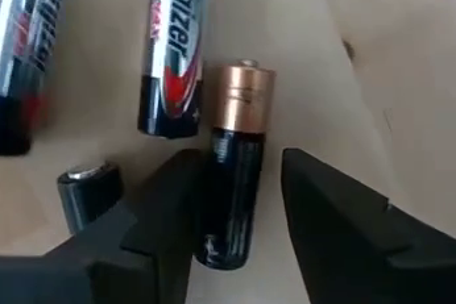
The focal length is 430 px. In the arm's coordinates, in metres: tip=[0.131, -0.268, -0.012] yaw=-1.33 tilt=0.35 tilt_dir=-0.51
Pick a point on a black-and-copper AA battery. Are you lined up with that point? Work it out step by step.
Black-and-copper AA battery: at (245, 80)
Going straight down, the gripper lands at: (245, 170)
Offset right in the image ≈ -0.003 m
Offset up in the image ≈ 0.024 m
Image right, in the arm's axes = (cos(yaw), sin(yaw)) = (cos(-1.33), sin(-1.33)) = (0.238, -0.971)
Image up, in the arm's axes = (-sin(yaw), cos(yaw)) = (0.971, 0.238)
Move = offset right * image right + offset up * image up = -0.003 * (0.238, -0.971) + 0.024 * (0.971, 0.238) = (0.023, 0.009) m
New position = tip + move = (0.131, -0.268) + (0.023, 0.009) = (0.154, -0.259) m
Length of the move = sqrt(0.023^2 + 0.009^2) = 0.025 m
Lined up (within 0.02 m)? 0.025 >= 0.02, so no
